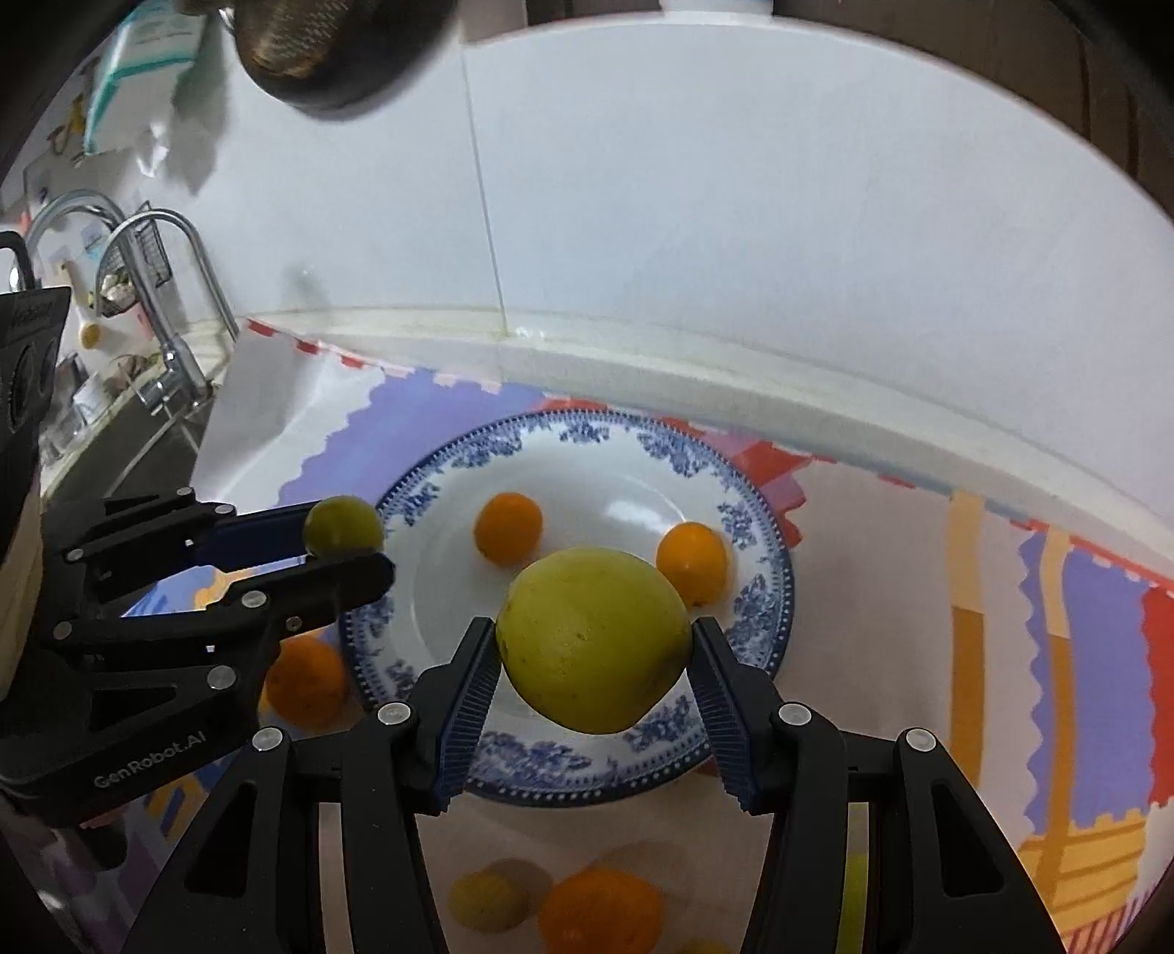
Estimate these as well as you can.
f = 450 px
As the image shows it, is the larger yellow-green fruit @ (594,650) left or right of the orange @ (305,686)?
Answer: right
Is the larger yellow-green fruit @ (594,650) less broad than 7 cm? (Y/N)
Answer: Y.
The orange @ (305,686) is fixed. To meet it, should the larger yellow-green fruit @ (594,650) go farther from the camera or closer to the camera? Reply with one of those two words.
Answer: farther
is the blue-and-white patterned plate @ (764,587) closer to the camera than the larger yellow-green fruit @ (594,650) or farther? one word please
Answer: farther
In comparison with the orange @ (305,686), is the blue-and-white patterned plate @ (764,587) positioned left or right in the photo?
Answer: right
